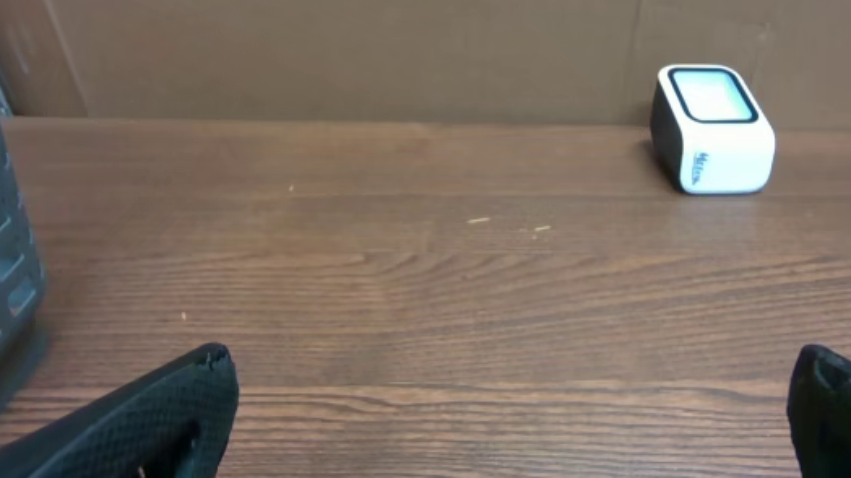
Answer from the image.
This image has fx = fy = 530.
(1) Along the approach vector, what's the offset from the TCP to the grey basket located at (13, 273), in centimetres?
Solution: 14.5 centimetres.
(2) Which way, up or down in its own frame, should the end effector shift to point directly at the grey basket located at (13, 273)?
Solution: Down.
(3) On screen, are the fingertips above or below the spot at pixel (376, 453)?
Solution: Above.
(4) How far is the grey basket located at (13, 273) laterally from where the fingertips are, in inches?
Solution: Left 9.7 inches.
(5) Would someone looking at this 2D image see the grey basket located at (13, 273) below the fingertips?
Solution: No.
